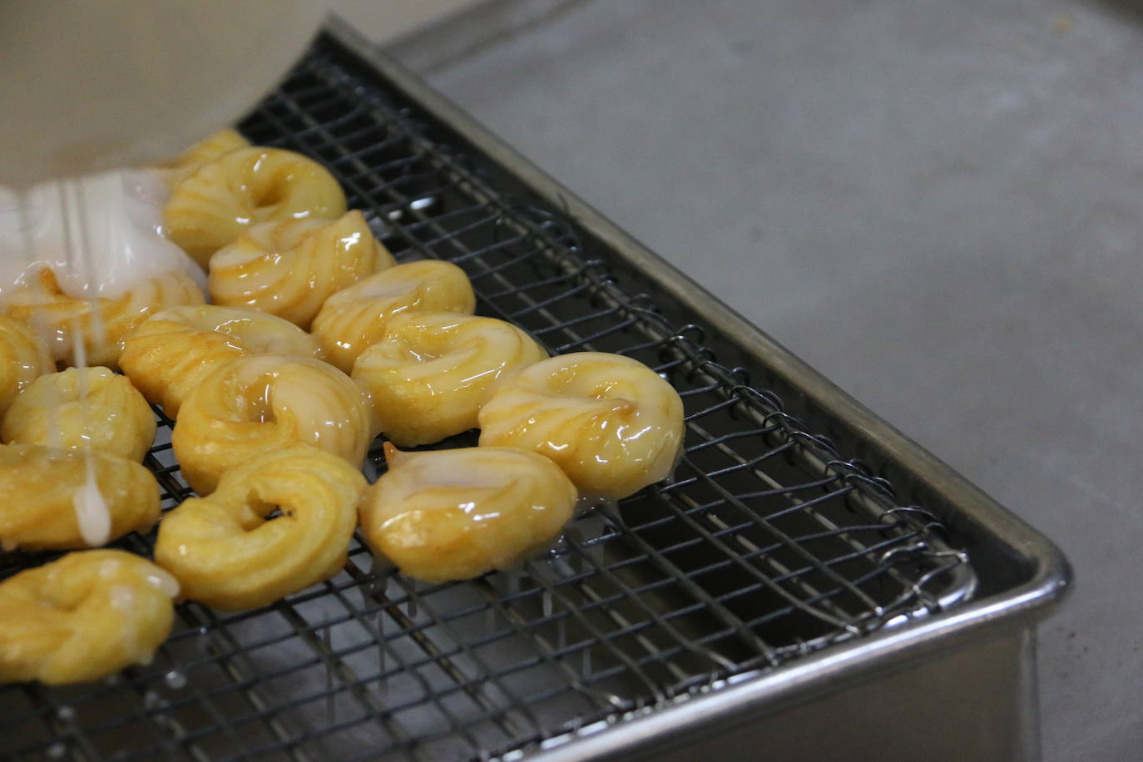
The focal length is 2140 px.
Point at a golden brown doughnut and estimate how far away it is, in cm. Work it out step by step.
Position in the image: (259, 545)
Endpoints: (173, 572), (363, 479)
Apparent span = √((363 - 173)² + (572 - 479)²) = 212 px
Physical span ≈ 6.9 cm
Depth = focal length × physical span / apparent span = 2140 × 6.9 / 212 = 69.7 cm
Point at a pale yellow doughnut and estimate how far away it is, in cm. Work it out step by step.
Position in the image: (465, 511)
Endpoints: (363, 522), (575, 497)
Apparent span = √((575 - 363)² + (522 - 497)²) = 213 px
Physical span ≈ 7.0 cm
Depth = focal length × physical span / apparent span = 2140 × 7.0 / 213 = 70.3 cm
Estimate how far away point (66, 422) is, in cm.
74.0
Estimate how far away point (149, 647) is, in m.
0.67
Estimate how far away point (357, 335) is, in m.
0.80
